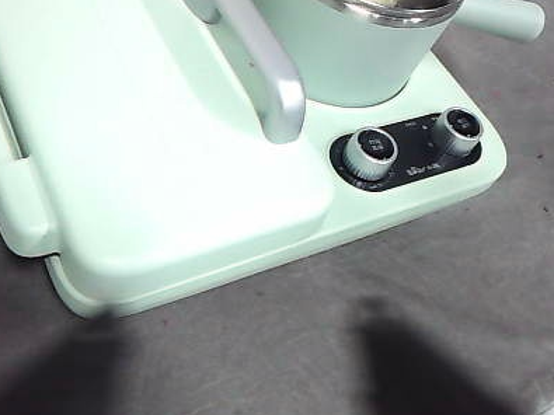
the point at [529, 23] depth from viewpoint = 50.4 cm
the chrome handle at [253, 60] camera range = 37.9 cm
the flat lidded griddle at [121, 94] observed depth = 37.3 cm
